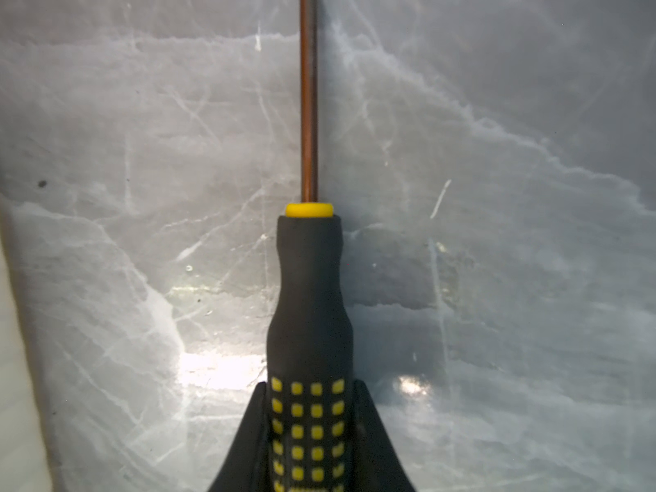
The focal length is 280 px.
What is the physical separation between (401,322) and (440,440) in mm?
44

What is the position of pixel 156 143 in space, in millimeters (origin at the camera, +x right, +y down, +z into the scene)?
(-58, -32, 91)

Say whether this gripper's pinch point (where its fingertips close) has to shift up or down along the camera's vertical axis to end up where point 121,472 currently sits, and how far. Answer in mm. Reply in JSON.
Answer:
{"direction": "down", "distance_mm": 45}

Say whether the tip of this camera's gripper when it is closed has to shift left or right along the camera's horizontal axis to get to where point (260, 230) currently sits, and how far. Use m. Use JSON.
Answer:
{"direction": "left", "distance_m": 0.019}

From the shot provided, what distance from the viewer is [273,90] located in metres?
0.08

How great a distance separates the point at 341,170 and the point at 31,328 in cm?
13.9

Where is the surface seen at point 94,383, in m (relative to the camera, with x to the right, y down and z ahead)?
(-0.096, 0.053, 0.112)

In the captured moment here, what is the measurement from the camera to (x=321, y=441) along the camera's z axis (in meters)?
0.07

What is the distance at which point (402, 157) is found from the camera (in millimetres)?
84

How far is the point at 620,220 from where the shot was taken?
0.267 ft

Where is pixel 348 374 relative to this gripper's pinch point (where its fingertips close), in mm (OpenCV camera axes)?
(9, -16, -19)

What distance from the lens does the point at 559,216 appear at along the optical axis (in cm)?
8.3

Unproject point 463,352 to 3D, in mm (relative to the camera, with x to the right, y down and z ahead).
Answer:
(45, 33, 94)

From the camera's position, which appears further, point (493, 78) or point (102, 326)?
point (102, 326)

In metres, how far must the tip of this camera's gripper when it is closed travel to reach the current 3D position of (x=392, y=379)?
0.03

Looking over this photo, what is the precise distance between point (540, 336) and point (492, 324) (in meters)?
0.01

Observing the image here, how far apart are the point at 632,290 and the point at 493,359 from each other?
0.142ft

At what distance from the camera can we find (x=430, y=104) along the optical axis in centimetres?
8.0

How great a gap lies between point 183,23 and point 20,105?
67mm

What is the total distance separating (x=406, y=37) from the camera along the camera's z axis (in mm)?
77

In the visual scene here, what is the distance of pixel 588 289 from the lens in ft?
0.28

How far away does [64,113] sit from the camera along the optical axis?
0.301 ft

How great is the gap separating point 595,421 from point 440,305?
6.2 centimetres

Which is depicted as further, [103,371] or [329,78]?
[103,371]

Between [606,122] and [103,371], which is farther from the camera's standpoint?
[103,371]
